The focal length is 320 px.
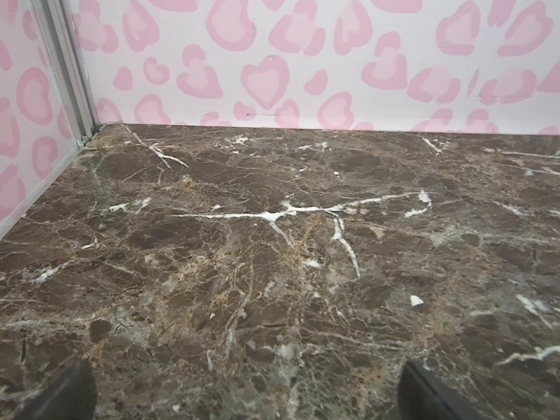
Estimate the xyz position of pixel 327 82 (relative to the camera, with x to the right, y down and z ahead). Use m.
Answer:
(0.068, -0.181, 0.485)

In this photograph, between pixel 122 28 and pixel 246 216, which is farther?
pixel 122 28

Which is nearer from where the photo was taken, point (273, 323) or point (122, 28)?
point (273, 323)

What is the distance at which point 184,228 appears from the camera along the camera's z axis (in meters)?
0.303

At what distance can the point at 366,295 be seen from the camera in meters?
0.264

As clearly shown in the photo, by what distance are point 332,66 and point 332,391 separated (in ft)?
1.329

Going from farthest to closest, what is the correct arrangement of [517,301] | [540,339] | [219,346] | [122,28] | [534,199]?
1. [122,28]
2. [534,199]
3. [517,301]
4. [540,339]
5. [219,346]

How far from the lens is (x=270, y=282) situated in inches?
10.37

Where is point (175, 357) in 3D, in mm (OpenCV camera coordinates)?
(-71, 92, 210)

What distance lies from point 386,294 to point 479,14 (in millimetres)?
397

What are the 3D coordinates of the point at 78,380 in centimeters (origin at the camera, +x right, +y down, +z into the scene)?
(-5.5, 4.3, 8.2)

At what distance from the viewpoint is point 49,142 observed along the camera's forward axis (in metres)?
0.421

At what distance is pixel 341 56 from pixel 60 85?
0.415m

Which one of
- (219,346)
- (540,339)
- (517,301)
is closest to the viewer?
(219,346)

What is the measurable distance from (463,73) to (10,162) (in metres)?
0.628

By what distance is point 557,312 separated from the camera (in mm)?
269

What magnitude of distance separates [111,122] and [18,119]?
0.491ft

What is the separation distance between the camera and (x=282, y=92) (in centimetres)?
48.9

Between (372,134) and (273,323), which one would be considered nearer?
(273,323)

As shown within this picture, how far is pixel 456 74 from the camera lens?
1.606 ft

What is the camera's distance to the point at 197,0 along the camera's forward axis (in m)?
0.411

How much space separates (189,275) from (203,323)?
0.150 feet

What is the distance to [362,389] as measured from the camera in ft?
0.688
